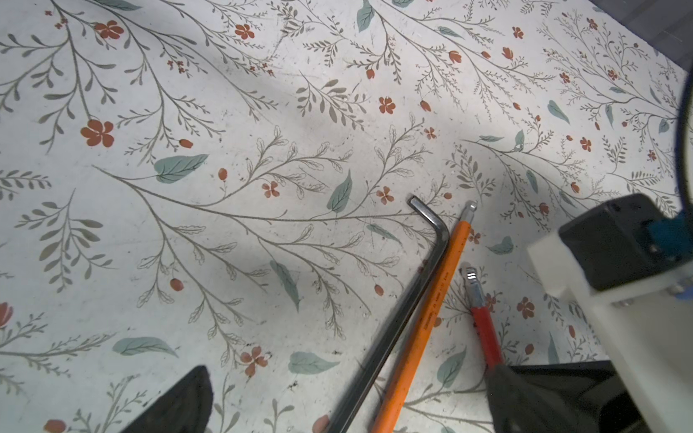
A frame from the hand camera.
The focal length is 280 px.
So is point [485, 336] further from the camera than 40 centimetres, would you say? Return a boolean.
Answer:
False
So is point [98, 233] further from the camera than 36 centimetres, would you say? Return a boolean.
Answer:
False
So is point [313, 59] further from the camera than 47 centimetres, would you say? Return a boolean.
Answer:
False
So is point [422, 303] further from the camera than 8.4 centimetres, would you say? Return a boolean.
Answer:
True
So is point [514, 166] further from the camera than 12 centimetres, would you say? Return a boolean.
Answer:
True
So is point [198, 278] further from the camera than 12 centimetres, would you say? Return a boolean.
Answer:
True
